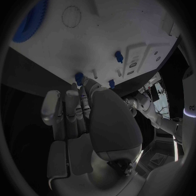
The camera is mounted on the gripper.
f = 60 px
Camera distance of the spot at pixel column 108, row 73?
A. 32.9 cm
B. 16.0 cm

B

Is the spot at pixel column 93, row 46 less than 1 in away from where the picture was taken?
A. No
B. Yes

A

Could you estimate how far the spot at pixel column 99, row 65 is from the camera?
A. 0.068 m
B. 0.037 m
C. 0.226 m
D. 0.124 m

D

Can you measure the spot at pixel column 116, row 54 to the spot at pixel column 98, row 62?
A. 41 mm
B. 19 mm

A

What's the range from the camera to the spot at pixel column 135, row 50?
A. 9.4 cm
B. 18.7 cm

A

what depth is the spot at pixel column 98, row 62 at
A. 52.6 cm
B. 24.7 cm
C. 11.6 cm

C

